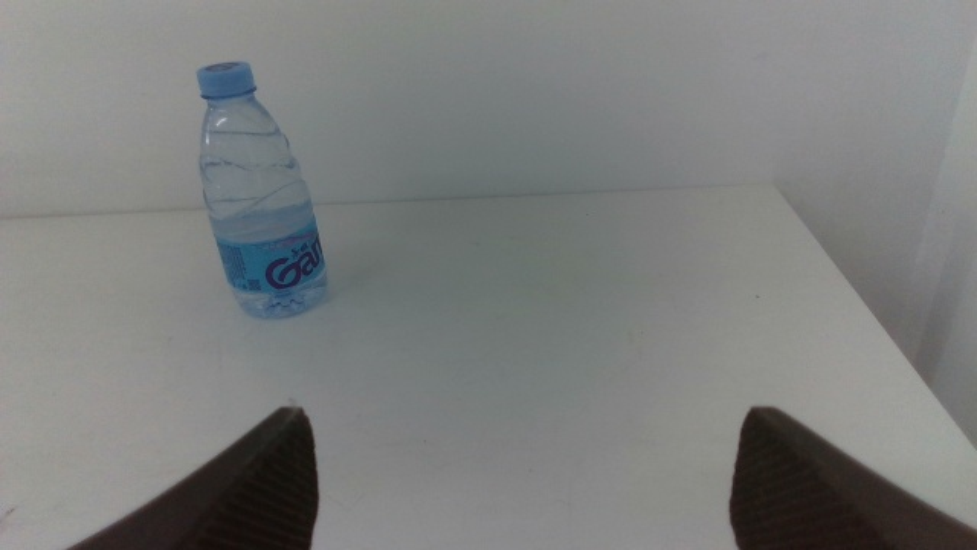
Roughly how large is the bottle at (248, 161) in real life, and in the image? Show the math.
Real span ≈ 16.9 cm
Edge pixels: (225, 63), (285, 316)
Span in pixels = √((285 − 225)² + (316 − 63)²) = 260 px
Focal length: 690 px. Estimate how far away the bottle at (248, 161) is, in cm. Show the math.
Depth = focal length × real span ÷ span in pixels = 690 × 16.9 ÷ 260 = 44.8 cm
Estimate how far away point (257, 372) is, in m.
0.429
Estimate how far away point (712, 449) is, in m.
0.353
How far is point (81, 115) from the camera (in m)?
0.629
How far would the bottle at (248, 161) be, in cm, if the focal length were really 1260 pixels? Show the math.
Depth = focal length × real span ÷ span in pixels = 1260 × 16.9 ÷ 260 = 81.9 cm
